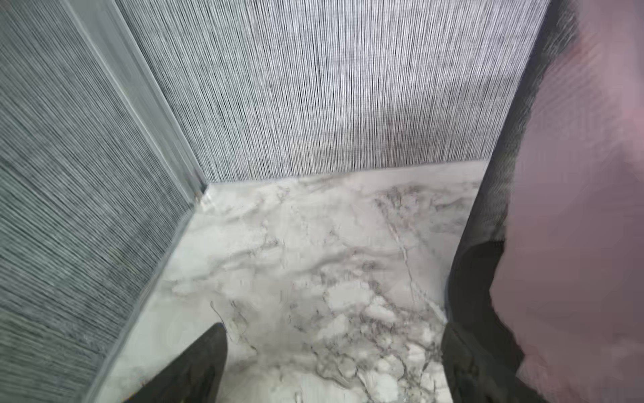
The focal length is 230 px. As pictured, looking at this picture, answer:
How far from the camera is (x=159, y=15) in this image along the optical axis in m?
0.324

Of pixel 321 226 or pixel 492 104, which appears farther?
pixel 492 104

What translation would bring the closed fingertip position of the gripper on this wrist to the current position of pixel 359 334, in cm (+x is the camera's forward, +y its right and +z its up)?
(15.3, 3.3, -8.3)

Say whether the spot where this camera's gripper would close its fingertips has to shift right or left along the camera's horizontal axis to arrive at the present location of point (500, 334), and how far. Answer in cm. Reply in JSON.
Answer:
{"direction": "right", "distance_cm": 14.3}

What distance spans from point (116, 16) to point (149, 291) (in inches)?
14.29

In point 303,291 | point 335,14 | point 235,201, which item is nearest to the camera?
point 303,291

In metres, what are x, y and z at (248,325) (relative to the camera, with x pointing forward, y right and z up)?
(0.264, -0.096, -0.132)

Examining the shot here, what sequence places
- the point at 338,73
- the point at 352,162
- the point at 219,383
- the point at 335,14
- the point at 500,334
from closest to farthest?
the point at 219,383 < the point at 500,334 < the point at 335,14 < the point at 338,73 < the point at 352,162

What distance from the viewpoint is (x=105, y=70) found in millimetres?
317

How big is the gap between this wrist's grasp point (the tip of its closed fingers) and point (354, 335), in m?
0.177

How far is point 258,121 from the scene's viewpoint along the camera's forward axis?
0.425 meters

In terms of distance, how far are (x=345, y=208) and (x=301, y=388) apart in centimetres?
24.2

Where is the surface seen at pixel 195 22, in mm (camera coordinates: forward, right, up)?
(332, -199, 253)

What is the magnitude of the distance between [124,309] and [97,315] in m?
0.031

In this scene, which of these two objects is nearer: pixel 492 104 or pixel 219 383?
pixel 219 383

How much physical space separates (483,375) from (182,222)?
0.452m

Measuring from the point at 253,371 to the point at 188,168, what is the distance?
0.373 meters

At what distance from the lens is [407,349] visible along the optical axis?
236 millimetres

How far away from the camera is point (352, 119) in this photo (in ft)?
1.410

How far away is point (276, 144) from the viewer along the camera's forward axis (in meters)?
0.451

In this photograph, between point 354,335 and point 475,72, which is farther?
point 475,72

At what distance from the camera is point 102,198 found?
1.014 ft

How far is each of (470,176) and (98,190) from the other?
0.593 m

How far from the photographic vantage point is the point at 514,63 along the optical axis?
15.30 inches

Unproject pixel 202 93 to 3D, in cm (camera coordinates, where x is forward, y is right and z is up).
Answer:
(39.2, -22.2, 18.3)

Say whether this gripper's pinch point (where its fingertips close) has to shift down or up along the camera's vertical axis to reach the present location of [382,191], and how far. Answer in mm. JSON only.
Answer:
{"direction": "up", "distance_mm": 74}

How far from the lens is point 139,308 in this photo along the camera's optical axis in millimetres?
293
